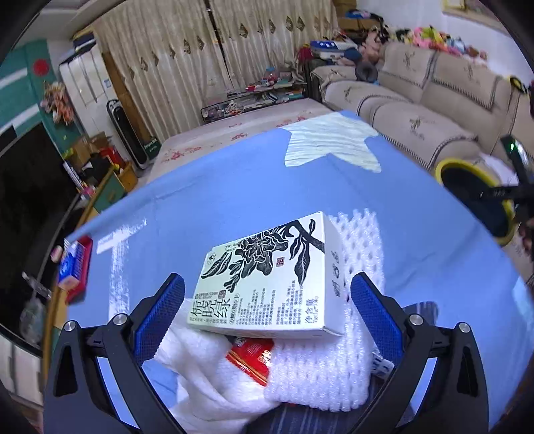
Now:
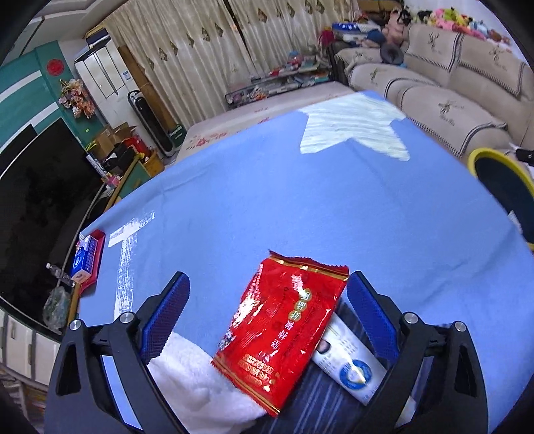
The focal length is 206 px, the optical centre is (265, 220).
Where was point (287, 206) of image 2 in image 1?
[276, 213]
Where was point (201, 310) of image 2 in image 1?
hidden
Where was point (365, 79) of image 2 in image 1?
[339, 96]
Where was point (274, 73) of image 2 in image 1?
[249, 89]
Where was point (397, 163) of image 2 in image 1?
[370, 174]
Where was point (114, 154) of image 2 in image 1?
[90, 164]
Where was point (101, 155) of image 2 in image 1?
[77, 164]
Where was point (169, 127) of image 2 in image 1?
[144, 139]
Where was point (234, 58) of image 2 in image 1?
[212, 72]
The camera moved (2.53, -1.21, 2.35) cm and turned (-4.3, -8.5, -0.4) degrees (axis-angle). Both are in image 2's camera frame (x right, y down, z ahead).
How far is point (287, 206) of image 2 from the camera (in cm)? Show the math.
Same point in image 1: (276, 213)
Lens distortion: small
Without the rotation = (276, 213) rotated by (4.3, 8.5, 0.4) degrees = (307, 197)
Shift in x = 307 - 287 = 20 px
Pixels from centre = 307 - 265 = 42 px
Depth = (focal length * move right - pixels from centre * move ahead) / shift = (206 * 2.53 - 42 * 2.35) / 20 = (521.18 - 98.7) / 20 = 422.48 / 20 = 21.1 cm
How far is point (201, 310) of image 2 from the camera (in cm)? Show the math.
Same point in image 1: hidden, so can't triangulate
Depth by eye: about 16.7 cm
